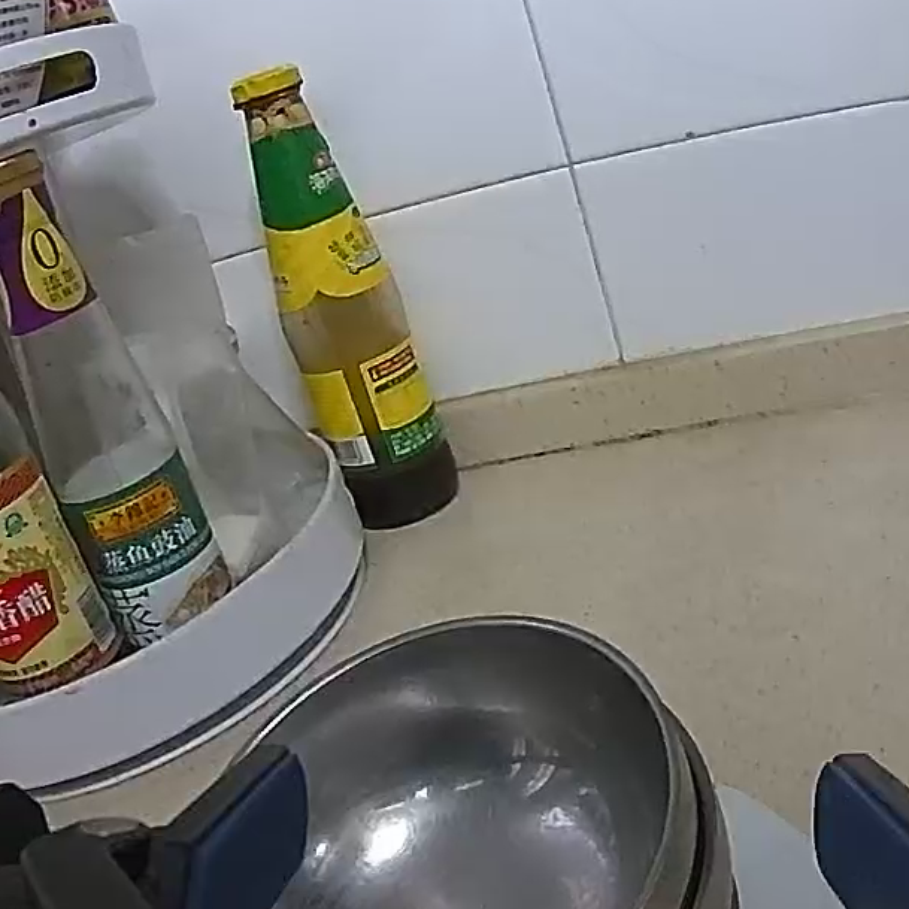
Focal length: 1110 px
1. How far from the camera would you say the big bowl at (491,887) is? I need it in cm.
~22.4 cm
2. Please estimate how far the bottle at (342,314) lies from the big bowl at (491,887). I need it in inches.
~16.2 in
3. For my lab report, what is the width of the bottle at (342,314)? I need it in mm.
~63 mm
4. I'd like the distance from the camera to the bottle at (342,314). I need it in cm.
~57.7 cm
